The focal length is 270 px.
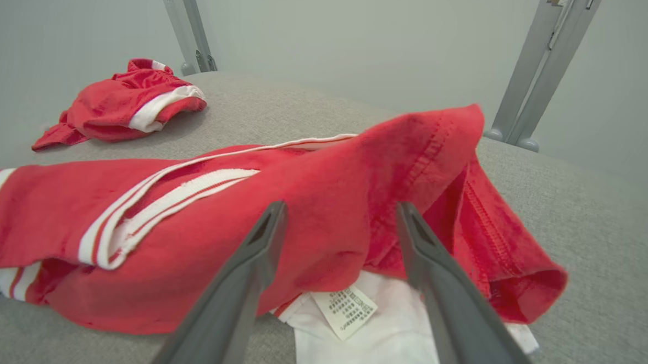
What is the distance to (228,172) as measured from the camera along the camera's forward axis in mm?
154

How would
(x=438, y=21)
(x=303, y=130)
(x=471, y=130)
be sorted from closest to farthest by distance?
1. (x=471, y=130)
2. (x=303, y=130)
3. (x=438, y=21)

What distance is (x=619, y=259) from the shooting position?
17.0 cm

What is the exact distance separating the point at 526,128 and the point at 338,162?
22.05 inches

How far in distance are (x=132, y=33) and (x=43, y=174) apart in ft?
2.61

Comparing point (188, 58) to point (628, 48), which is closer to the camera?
point (628, 48)

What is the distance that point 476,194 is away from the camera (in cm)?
13.6

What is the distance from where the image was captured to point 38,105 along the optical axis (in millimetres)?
642

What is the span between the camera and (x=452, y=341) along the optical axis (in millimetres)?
60

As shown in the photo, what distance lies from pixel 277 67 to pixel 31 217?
763 mm

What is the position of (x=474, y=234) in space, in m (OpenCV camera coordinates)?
(0.074, 0.026, 0.130)

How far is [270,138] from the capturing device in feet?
0.96

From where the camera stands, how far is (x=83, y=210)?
0.14 meters

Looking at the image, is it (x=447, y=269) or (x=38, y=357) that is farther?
(x=38, y=357)

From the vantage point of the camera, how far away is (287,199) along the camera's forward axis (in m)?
0.11

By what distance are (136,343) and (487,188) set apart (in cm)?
21.0

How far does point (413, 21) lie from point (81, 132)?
562 millimetres

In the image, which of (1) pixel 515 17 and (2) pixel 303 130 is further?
(1) pixel 515 17

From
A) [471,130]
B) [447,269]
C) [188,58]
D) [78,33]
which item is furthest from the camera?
[188,58]

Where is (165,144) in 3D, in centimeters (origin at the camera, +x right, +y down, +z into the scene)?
(-17.1, -4.0, 29.7)

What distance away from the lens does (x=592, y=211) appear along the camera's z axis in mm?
206

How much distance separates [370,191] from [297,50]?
71.8cm

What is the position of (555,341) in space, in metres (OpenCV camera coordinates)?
(0.123, 0.085, 0.134)
